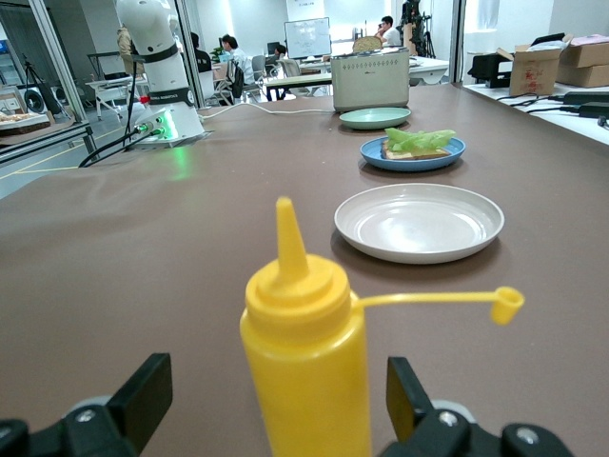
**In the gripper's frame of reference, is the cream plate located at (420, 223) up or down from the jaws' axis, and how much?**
For the arm to point straight at the cream plate located at (420, 223), its up/down shift in the gripper frame is 3.2 centimeters up.

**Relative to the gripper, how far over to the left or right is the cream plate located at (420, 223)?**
The TCP must translate sideways to align with the cream plate located at (420, 223), by 15.9 centimeters to the right.

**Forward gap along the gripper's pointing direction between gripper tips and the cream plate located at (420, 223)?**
Measured along the approach axis, the fingertips are short of the cream plate located at (420, 223) by 31.2 centimeters.

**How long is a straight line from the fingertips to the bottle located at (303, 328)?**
The Euclidean distance from the gripper fingertips to the bottle located at (303, 328) is 5.2 centimeters.

